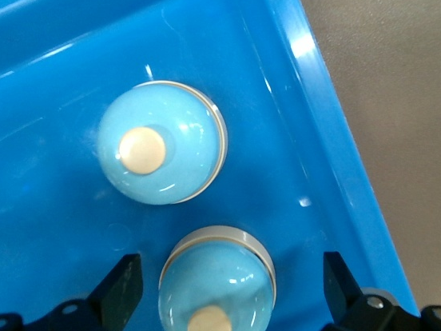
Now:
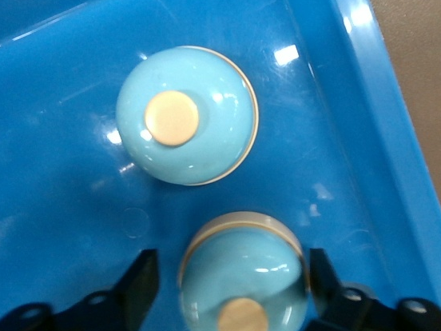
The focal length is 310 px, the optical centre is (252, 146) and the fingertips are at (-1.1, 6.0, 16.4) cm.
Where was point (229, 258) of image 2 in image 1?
[201, 270]
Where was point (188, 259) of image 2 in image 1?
[166, 268]
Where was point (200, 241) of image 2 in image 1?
[178, 252]
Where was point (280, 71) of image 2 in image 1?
[246, 98]
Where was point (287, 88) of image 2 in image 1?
[252, 113]
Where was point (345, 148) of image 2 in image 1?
[305, 164]
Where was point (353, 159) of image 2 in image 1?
[310, 173]
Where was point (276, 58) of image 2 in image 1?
[241, 87]
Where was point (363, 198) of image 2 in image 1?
[323, 208]
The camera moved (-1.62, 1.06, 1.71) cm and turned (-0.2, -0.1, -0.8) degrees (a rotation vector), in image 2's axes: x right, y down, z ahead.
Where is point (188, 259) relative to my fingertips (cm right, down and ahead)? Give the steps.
Match in image 1: (166, 268)
Lens distortion: small
With the camera's turn undone = (166, 268) rotated by (0.2, 0.1, 0.8) degrees = (165, 265)
Shift in x = 165 - 188 = -23 px
Pixels from centre = 165 - 252 = -87 px
Depth = (focal length * move right - pixels from centre * move ahead) / shift = (310 * (-1.62) - (-87) * 1.71) / (-23) = (-502.2 - (-148.77)) / (-23) = -353.43 / (-23) = 15.4 cm
Right of the camera = (x - centre x) * depth / focal length = (188 - 252) * 15.4 / 310 = -3.2 cm
Down from the camera = (y - centre y) * depth / focal length = (259 - 146) * 15.4 / 310 = 5.6 cm
Offset = (right, down, depth) - fingertips = (-3.2, 5.6, 15.4) - (-1.1, 6.0, 16.4) = (-2.1, -0.4, -1.0) cm
If I closed now, would that point be between the fingertips? maybe
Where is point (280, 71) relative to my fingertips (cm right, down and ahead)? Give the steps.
Match in image 1: (246, 98)
Lens distortion: small
With the camera's turn undone = (246, 98) rotated by (0.2, 0.1, 0.8) degrees = (247, 97)
Shift in x = 247 - 280 = -33 px
Pixels from centre = 247 - 252 = -5 px
Depth = (focal length * move right - pixels from centre * move ahead) / shift = (310 * (-1.62) - (-5) * 1.71) / (-33) = (-502.2 - (-8.55)) / (-33) = -493.65 / (-33) = 15.0 cm
Right of the camera = (x - centre x) * depth / focal length = (280 - 252) * 15.0 / 310 = 1.4 cm
Down from the camera = (y - centre y) * depth / focal length = (71 - 146) * 15.0 / 310 = -3.6 cm
Offset = (right, down, depth) - fingertips = (1.4, -3.6, 15.0) - (-1.1, 6.0, 16.4) = (2.5, -9.6, -1.4) cm
If I closed now, would that point be between the fingertips? no
